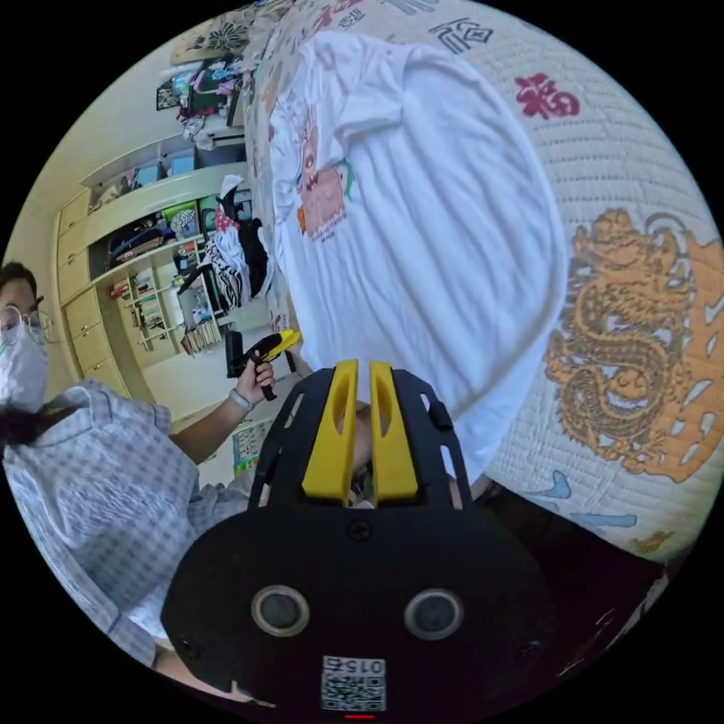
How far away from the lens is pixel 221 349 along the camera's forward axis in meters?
2.079

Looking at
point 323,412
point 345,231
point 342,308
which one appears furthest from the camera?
point 342,308

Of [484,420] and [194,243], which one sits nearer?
[484,420]

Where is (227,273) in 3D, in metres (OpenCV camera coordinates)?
(-0.382, -0.262, 0.493)

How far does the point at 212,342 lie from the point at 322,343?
192.4cm

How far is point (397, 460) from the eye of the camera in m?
0.068

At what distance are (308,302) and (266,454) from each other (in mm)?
370

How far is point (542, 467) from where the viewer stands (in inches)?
4.77

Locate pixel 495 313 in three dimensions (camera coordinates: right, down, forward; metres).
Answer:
(0.088, -0.036, 0.124)

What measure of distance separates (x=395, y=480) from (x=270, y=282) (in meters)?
0.743

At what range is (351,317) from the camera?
282 millimetres

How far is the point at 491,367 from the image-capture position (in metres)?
0.140

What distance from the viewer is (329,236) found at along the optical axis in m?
0.247

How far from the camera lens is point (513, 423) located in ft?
0.447

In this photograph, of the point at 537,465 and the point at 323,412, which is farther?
the point at 537,465

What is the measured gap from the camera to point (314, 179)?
222 mm

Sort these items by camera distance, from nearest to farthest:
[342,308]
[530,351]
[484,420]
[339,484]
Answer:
[339,484] → [530,351] → [484,420] → [342,308]

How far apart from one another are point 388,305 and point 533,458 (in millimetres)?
192

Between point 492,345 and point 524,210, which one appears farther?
point 492,345

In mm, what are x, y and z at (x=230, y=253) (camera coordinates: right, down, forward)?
(-377, -322, 483)

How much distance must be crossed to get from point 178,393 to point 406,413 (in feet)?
9.615

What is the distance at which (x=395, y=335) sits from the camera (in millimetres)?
219

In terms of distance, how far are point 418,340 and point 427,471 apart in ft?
0.483
